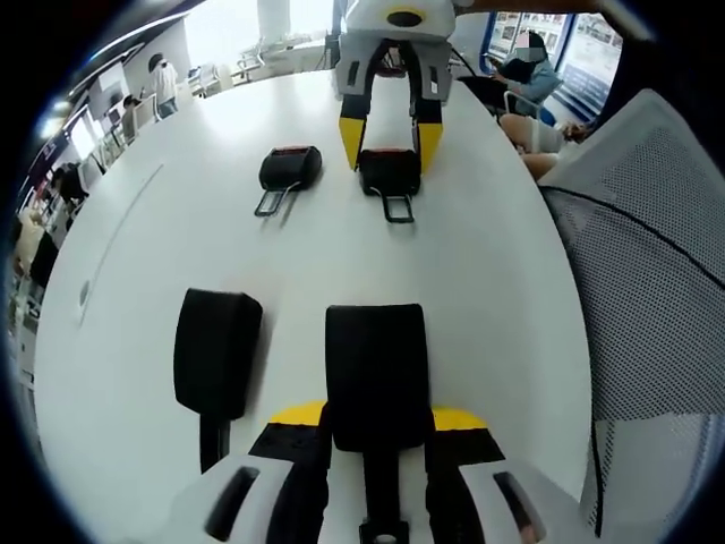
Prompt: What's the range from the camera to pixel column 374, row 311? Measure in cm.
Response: Approximately 11.6cm.

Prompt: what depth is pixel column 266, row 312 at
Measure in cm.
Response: Approximately 14.8cm.

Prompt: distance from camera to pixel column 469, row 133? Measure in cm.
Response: Approximately 26.3cm.

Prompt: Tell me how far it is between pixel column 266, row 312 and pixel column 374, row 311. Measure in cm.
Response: Approximately 7.8cm.

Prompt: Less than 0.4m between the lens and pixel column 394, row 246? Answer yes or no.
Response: Yes.

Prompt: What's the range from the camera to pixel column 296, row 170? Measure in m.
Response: Approximately 0.180m.

